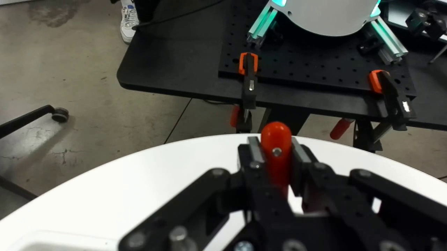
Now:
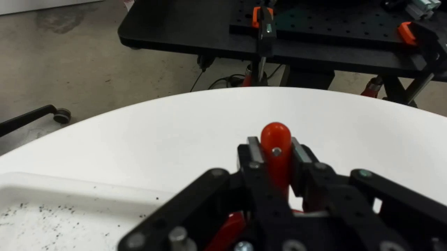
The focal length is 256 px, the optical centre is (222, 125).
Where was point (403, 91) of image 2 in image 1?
[372, 130]
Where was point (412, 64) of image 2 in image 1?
[378, 111]
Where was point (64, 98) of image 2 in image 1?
[61, 96]
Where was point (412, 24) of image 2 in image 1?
[380, 72]
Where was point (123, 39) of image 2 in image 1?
[122, 84]
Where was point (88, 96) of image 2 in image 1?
[85, 94]
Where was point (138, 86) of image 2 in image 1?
hidden
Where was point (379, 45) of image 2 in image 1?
[351, 91]
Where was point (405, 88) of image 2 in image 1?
[373, 127]
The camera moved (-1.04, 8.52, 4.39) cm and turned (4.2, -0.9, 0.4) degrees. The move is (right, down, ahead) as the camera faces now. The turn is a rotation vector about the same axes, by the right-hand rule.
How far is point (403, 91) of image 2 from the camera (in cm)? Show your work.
Same point in image 1: (372, 130)
Lens distortion: small
With the camera's turn undone = (372, 130) rotated by (-4.2, 0.9, -0.4) degrees = (378, 148)
Disparity in y = 148 - 91 = 57 px
Pixels from centre = 148 - 125 = 23 px
Depth = (focal length * move down - pixels from centre * move ahead) / disparity = (256 * 8.52 - 23 * 4.39) / 57 = (2181.12 - 100.97) / 57 = 2080.15 / 57 = 36.5 cm
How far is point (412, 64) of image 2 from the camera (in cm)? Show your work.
Same point in image 1: (378, 111)
Lens distortion: small
With the camera's turn undone = (378, 111) rotated by (-4.2, 0.9, -0.4) degrees = (383, 129)
Disparity in y = 129 - 64 = 65 px
Pixels from centre = 129 - 125 = 4 px
Depth = (focal length * move down - pixels from centre * move ahead) / disparity = (256 * 8.52 - 4 * 4.39) / 65 = (2181.12 - 17.56) / 65 = 2163.56 / 65 = 33.3 cm
